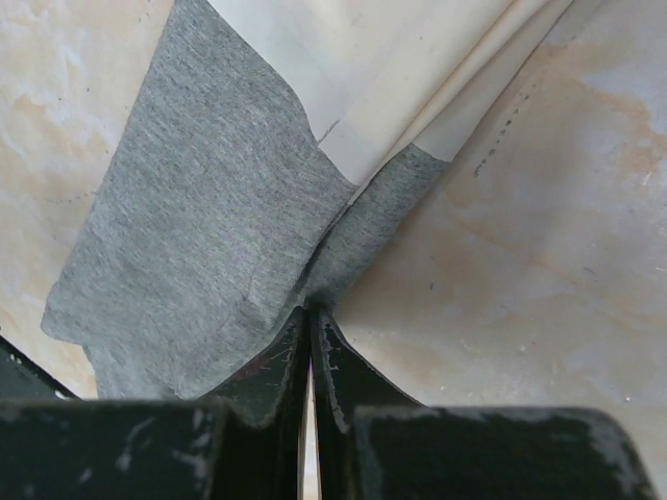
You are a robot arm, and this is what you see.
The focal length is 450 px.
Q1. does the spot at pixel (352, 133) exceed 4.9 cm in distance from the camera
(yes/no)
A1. Yes.

